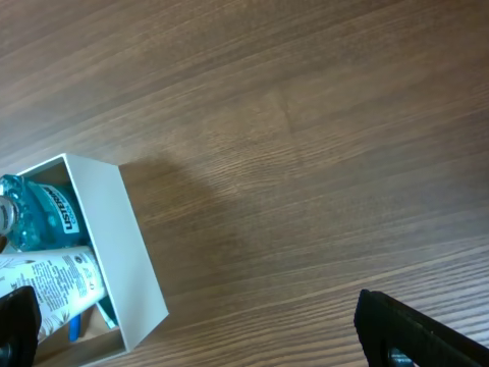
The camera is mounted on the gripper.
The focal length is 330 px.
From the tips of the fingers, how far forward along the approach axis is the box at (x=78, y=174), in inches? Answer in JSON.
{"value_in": 8.3}
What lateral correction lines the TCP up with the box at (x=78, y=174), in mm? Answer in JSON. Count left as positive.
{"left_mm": 120}
